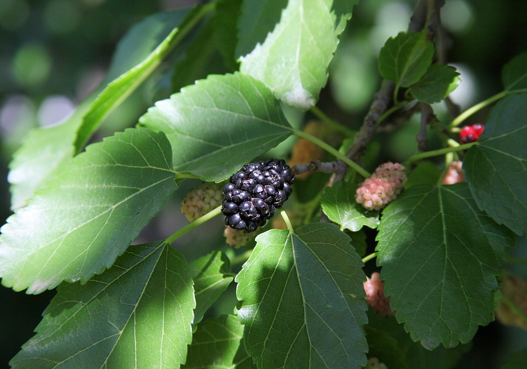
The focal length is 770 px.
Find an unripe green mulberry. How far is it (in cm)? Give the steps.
Pixel: (382, 186)
Edge pixels: (362, 204), (403, 166)
Span in pixels = √((403 − 362)² + (204 − 166)²) = 56 px
Actual span ≈ 1.8 cm
Distance from the camera = focal length × actual span / span in pixels = 770 × 1.8 / 56 = 24.8 cm
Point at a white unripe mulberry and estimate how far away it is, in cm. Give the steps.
Pixel: (202, 200)
Edge pixels: (183, 214), (221, 185)
Span in pixels = √((221 − 183)² + (214 − 185)²) = 48 px
Actual span ≈ 1.5 cm
Distance from the camera = focal length × actual span / span in pixels = 770 × 1.5 / 48 = 24.1 cm
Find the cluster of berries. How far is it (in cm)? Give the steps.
Pixel: (256, 193)
Edge pixels: (226, 224), (286, 164)
Span in pixels = √((286 − 226)² + (224 − 164)²) = 85 px
Actual span ≈ 2.6 cm
Distance from the camera = focal length × actual span / span in pixels = 770 × 2.6 / 85 = 23.6 cm
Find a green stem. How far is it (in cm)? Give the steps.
Pixel: (333, 152)
Edge pixels: (293, 129), (369, 175)
Span in pixels = √((369 − 293)² + (175 − 129)²) = 89 px
Actual span ≈ 2.9 cm
Distance from the camera = focal length × actual span / span in pixels = 770 × 2.9 / 89 = 25.1 cm
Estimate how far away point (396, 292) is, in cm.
22.3
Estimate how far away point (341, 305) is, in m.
0.222
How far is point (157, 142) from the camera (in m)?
0.241
